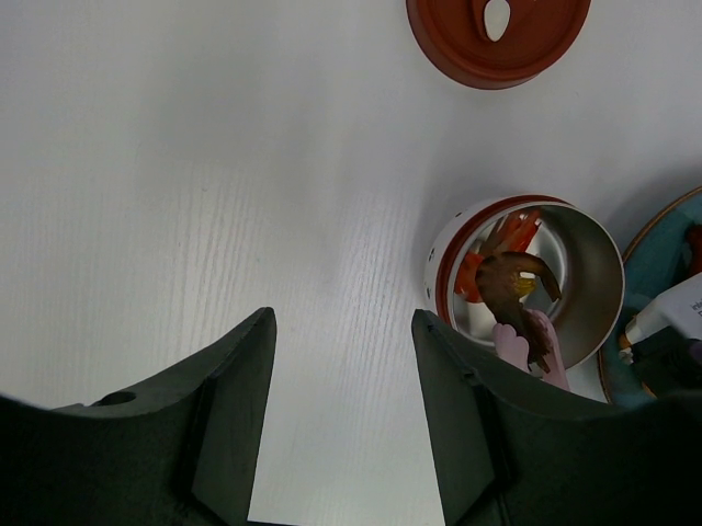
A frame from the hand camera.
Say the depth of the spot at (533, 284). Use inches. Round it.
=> It's about 12 in away.
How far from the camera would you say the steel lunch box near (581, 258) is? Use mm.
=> Somewhere near 284 mm.
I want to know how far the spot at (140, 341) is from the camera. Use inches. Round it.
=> Around 11 in.
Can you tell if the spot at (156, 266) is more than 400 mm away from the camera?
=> nope
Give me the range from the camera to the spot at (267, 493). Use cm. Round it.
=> 32 cm.
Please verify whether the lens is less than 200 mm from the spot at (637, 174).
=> nope
